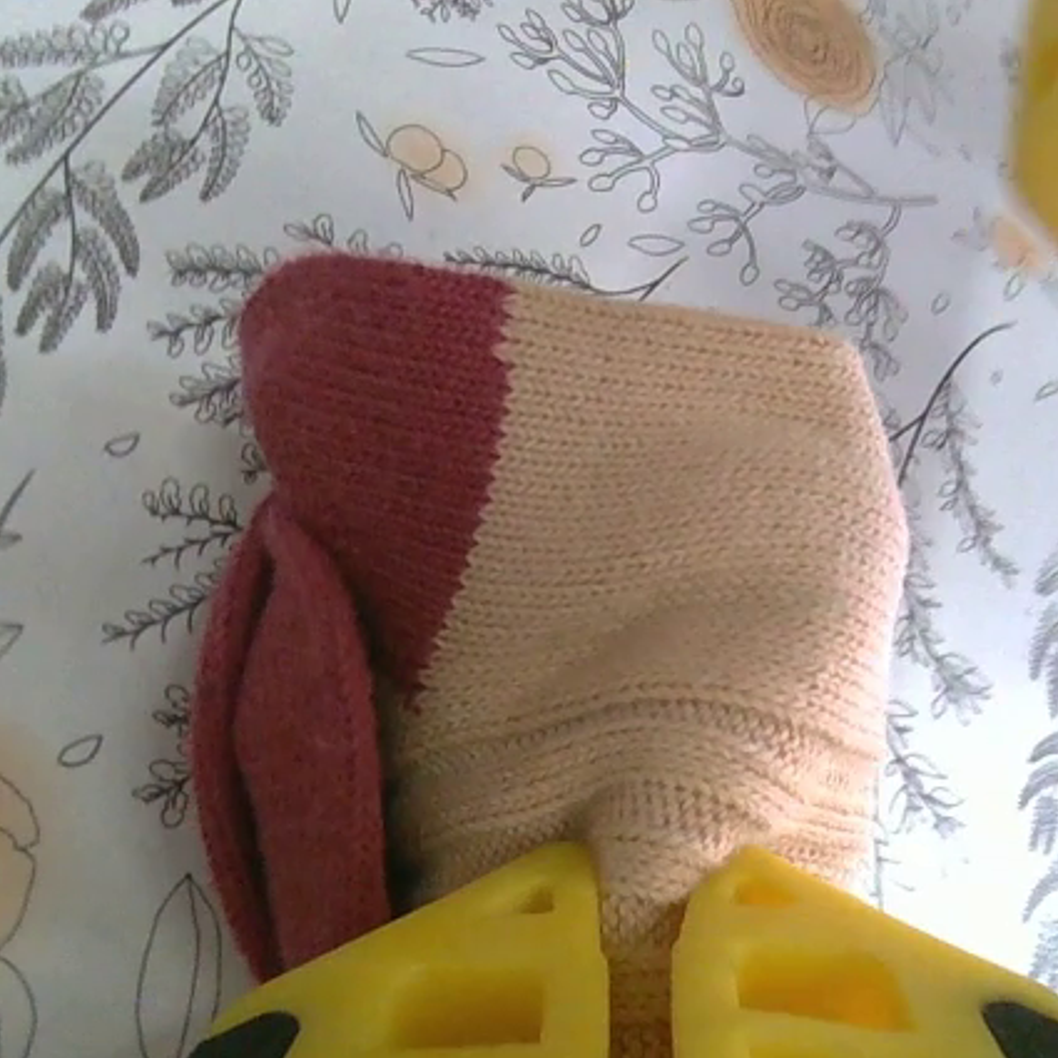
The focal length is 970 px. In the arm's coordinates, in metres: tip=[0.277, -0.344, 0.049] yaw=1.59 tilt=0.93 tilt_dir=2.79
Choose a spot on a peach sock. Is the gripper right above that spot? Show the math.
Peach sock: at (633, 573)
Going straight down, the gripper lands at: (516, 914)
Gap right in the image ~ -0.006 m (as if seen from straight overhead; perspective puts the point's pixel right of the landing spot)
Gap up in the image ~ 0.028 m
Image right, in the arm's axes = (cos(yaw), sin(yaw)) = (cos(1.59), sin(1.59)) = (-0.019, 1.000)
Image up, in the arm's axes = (-sin(yaw), cos(yaw)) = (-1.000, -0.019)
Move = gap right * image right + gap up * image up = -0.006 * (-0.019, 1.000) + 0.028 * (-1.000, -0.019) = (-0.028, -0.007) m
Goal = tip + move = (0.277, -0.344) + (-0.028, -0.007) = (0.249, -0.351) m
Length of the move = sqrt((-0.028)**2 + (-0.007)**2) = 0.029 m
Lined up (within 0.02 m)? 0.029 >= 0.02, so no
